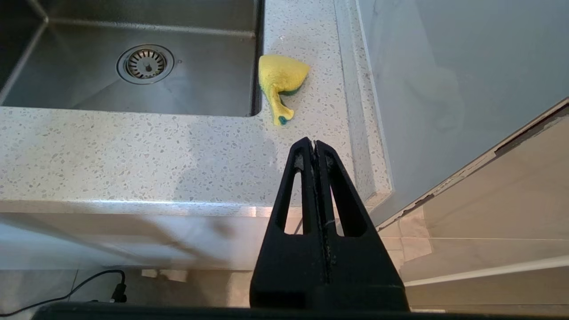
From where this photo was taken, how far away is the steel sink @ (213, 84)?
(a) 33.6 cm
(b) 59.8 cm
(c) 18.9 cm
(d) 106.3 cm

(b)

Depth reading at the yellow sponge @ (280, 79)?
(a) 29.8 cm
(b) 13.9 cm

(a)

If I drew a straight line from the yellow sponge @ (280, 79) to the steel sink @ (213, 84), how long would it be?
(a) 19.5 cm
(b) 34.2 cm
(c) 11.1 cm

(b)

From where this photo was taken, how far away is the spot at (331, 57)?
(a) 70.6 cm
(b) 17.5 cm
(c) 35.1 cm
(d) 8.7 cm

(c)

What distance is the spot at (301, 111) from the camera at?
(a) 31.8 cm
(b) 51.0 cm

(a)

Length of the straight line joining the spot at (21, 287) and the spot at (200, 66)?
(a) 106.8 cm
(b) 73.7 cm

(a)

